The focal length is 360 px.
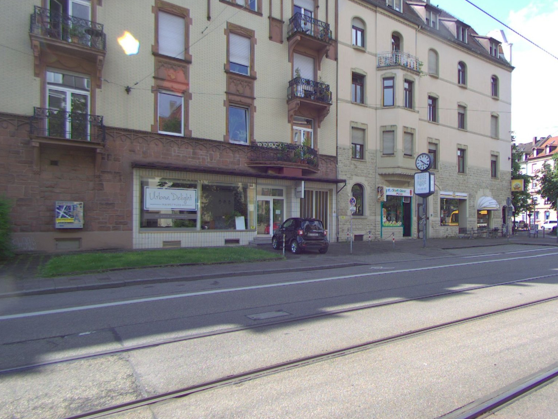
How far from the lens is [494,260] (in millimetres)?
13436

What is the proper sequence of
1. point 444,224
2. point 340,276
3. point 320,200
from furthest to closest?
point 444,224 → point 320,200 → point 340,276

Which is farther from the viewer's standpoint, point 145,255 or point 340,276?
point 145,255

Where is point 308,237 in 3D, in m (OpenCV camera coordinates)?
(1.29, 1.19, 15.64)

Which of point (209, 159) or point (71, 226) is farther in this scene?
point (209, 159)

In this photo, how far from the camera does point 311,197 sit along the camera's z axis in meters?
21.5

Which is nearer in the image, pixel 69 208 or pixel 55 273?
pixel 55 273

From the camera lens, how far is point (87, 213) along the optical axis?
15357 mm

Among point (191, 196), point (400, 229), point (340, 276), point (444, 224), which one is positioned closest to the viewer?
point (340, 276)

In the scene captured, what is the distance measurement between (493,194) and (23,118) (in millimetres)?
33829

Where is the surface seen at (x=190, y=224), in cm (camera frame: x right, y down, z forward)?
(-488, 82, 2031)

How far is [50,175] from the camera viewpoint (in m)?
14.7

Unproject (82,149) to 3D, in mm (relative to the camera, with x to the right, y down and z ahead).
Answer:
(-8011, -2342, 15330)

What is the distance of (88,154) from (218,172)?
565 cm

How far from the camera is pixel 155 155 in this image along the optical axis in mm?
16732

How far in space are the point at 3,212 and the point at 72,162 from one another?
2977 mm

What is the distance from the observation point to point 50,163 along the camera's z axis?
14772 mm

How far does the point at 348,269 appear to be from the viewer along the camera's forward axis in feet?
36.6

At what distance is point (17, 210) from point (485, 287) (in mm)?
15903

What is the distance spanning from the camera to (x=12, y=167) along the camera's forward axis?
14.2 meters

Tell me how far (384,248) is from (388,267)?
19.8 feet

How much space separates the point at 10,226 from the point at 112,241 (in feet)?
11.4

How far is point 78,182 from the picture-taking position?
15.2 metres
